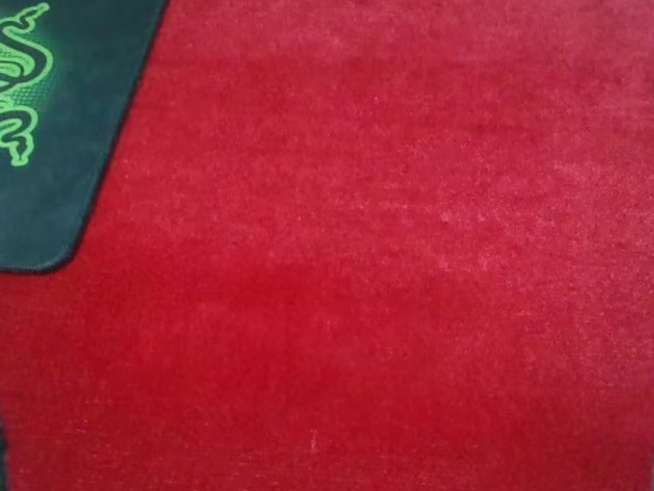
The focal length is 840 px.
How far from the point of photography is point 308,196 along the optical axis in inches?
18.56

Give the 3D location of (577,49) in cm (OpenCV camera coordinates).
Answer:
(15.5, -12.2, 53.5)

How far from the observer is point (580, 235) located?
44.4 cm

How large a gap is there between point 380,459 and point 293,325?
3.17 inches

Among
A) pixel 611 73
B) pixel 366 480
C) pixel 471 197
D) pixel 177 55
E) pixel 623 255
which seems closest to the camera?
pixel 366 480

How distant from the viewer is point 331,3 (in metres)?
0.579

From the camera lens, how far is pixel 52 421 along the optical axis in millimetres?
393

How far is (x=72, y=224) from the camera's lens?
0.465 metres

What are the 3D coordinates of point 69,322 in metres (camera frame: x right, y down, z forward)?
(-0.130, 0.039, 0.426)

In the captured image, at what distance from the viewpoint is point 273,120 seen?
511 mm

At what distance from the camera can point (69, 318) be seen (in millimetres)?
428

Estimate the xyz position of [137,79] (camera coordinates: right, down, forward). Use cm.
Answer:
(-12.2, -10.7, 53.9)

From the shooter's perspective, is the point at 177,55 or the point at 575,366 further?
the point at 177,55

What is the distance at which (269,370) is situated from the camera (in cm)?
40.4

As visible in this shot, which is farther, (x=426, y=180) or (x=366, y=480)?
(x=426, y=180)

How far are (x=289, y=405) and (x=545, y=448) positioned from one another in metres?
0.114

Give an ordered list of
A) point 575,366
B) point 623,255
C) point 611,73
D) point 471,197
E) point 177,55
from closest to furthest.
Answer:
point 575,366, point 623,255, point 471,197, point 611,73, point 177,55

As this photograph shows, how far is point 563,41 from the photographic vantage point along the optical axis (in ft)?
1.773

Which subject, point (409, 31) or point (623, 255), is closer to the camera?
point (623, 255)

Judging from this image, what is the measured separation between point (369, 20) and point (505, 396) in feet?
0.936

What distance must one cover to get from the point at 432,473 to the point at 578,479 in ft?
0.199

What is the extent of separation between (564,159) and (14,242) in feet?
1.004

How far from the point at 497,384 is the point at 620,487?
6.5cm
